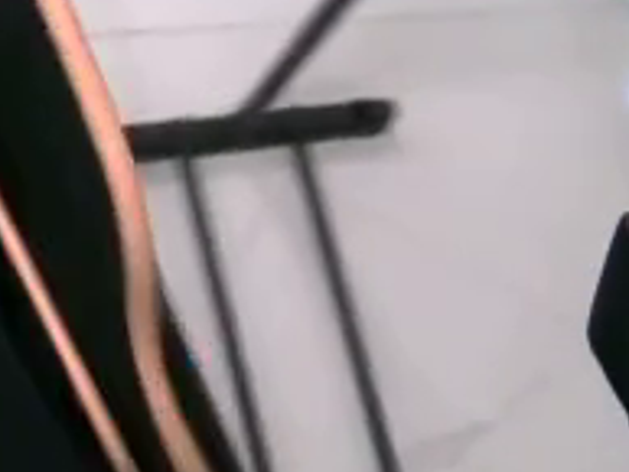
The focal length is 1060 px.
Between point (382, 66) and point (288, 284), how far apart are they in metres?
0.31

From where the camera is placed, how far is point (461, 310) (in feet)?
4.13

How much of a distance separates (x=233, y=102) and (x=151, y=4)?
150 mm

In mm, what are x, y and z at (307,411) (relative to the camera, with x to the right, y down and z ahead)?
(-12, 190, 1147)

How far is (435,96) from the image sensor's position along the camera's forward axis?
133.5cm

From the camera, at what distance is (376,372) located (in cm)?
119.4

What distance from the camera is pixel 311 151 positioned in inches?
49.09

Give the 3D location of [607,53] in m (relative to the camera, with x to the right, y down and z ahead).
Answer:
(0.366, -0.234, 1.445)

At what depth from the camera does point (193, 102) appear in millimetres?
1204

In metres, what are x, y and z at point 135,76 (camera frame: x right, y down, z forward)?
(-0.207, -0.182, 1.187)

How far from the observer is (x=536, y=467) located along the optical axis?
1234mm

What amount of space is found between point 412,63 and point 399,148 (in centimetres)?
11.6

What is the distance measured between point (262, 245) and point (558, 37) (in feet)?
1.68

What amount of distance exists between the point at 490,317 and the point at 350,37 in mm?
376

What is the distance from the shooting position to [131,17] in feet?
3.96

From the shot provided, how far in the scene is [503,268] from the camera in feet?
4.26

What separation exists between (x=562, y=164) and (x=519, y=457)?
372 millimetres

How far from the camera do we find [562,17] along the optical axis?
4.715 feet
